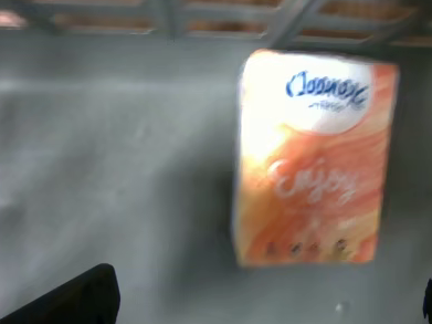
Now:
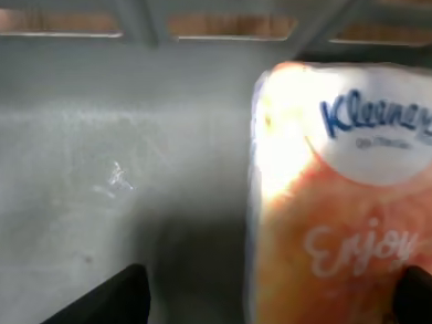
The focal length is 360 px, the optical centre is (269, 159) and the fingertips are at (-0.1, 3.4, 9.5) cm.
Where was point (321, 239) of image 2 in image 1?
[281, 170]
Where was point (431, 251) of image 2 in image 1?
[366, 188]
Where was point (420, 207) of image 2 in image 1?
[355, 152]
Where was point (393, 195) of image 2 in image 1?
[333, 142]
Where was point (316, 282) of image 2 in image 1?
[278, 201]
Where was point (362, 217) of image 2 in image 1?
[311, 156]
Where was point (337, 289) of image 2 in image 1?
[295, 208]
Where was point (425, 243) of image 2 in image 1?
[362, 181]
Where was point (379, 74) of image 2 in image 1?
[324, 59]
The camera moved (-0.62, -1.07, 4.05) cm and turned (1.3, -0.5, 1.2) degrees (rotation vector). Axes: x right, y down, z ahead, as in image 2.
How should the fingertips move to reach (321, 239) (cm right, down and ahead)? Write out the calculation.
Match in image 1: (281, 170)
Lens distortion: small
Corrected for the turn = (281, 170) rotated by (-1.3, 0.5, -1.2) degrees = (284, 178)
Disparity in y = 178 − 239 = -61 px
Pixels from centre = 178 − 159 = 19 px
Depth = (focal length × move down − pixels from centre × move ahead) / disparity = (360 × (-1.07) − 19 × 4.05) / (-61) = (-385.2 − 76.95) / (-61) = -462.15 / (-61) = 7.6 cm
Right of the camera = (x − centre x) × depth / focal length = (321 − 269) × 7.6 / 360 = 1.1 cm
Down from the camera = (y − centre y) × depth / focal length = (239 − 159) × 7.6 / 360 = 1.7 cm
Offset = (right, down, depth) − fingertips = (1.1, 1.7, 7.6) − (-0.1, 3.4, 9.5) = (1.2, -1.7, -1.9) cm
Between the fingers? no
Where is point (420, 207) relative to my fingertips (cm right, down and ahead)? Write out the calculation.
Match in image 1: (355, 152)
Lens distortion: small
Corrected for the turn = (355, 152) rotated by (-1.3, 0.5, -1.2) degrees = (358, 158)
Disparity in x = 358 − 420 = -62 px
Pixels from centre = 358 − 269 = 89 px
Depth = (focal length × move right − pixels from centre × move ahead) / disparity = (360 × (-0.62) − 89 × 4.05) / (-62) = (-223.2 − 360.45) / (-62) = -583.65 / (-62) = 9.4 cm
Right of the camera = (x − centre x) × depth / focal length = (420 − 269) × 9.4 / 360 = 3.9 cm
Down from the camera = (y − centre y) × depth / focal length = (207 − 159) × 9.4 / 360 = 1.3 cm
Offset = (right, down, depth) − fingertips = (3.9, 1.3, 9.4) − (-0.1, 3.4, 9.5) = (4.0, -2.1, -0.1) cm
Between the fingers? no
